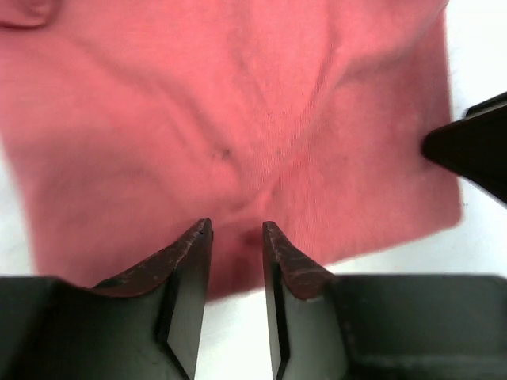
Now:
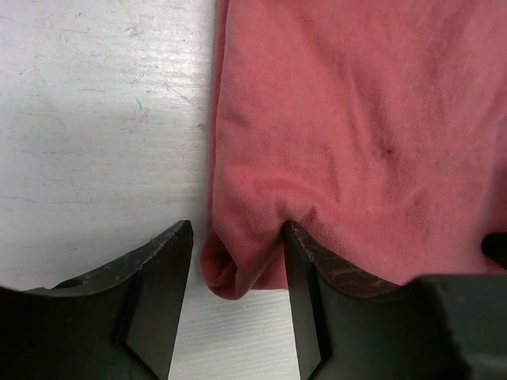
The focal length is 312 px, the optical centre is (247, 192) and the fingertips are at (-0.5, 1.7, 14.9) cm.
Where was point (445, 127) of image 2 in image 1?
[271, 114]
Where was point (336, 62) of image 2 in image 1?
[136, 78]
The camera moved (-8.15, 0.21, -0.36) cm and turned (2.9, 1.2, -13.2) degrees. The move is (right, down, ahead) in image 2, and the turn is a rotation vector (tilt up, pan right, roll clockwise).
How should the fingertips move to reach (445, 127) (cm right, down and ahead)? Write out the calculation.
Same point in image 1: (271, 114)
Lens distortion: small
Corrected for the turn = (271, 114) rotated by (-2.9, -1.2, 13.2) degrees = (279, 137)
Disparity in x = 279 - 445 = -166 px
Pixels from centre = 279 - 247 = 32 px
Depth = (focal length × move right - pixels from centre × move ahead) / disparity = (312 × (-8.15) - 32 × (-0.36)) / (-166) = (-2542.8 - (-11.52)) / (-166) = -2531.28 / (-166) = 15.2 cm
Right of the camera ≈ 9.8 cm
Down from the camera ≈ -3.3 cm
Offset = (right, down, depth) - fingertips = (9.8, -3.3, 15.2) - (-0.5, 1.7, 14.9) = (10.3, -5.0, 0.3) cm
Would the fingertips close on that exact spot? no
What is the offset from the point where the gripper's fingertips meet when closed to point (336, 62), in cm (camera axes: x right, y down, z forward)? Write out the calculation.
Same point in image 1: (136, 78)
Lens distortion: small
Corrected for the turn = (136, 78) rotated by (-2.9, -1.2, 13.2) degrees = (158, 72)
Disparity in x = 158 - 336 = -178 px
Pixels from centre = 158 - 247 = -89 px
Depth = (focal length × move right - pixels from centre × move ahead) / disparity = (312 × (-8.15) - (-89) × (-0.36)) / (-178) = (-2542.8 - 32.04) / (-178) = -2574.84 / (-178) = 14.5 cm
Right of the camera = (x - centre x) × depth / focal length = (336 - 247) × 14.5 / 312 = 4.1 cm
Down from the camera = (y - centre y) × depth / focal length = (62 - 192) × 14.5 / 312 = -6.0 cm
Offset = (right, down, depth) - fingertips = (4.1, -6.0, 14.5) - (-0.5, 1.7, 14.9) = (4.6, -7.7, -0.4) cm
Would the fingertips close on that exact spot? no
